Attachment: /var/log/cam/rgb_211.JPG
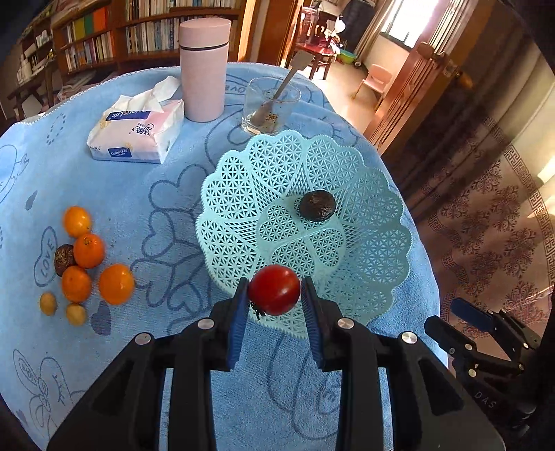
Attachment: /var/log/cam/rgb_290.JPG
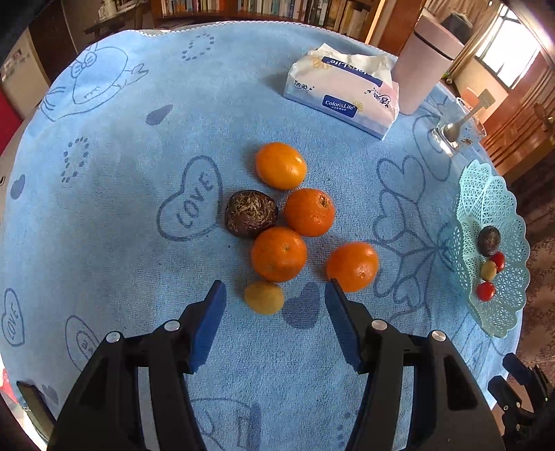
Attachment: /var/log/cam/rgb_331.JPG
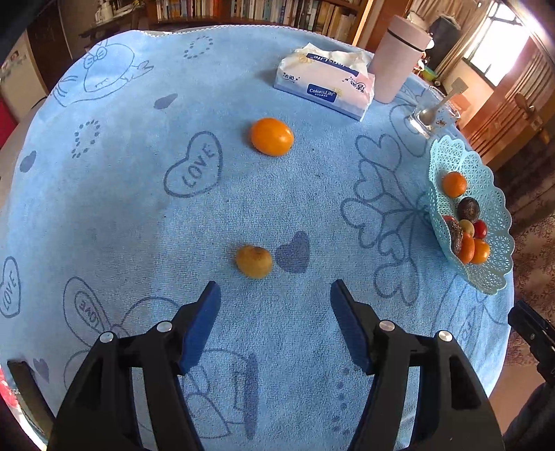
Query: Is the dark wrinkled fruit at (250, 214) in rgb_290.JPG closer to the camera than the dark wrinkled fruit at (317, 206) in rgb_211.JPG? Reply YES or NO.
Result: YES
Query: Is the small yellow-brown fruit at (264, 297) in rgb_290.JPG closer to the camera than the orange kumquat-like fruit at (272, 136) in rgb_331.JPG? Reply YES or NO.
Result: YES
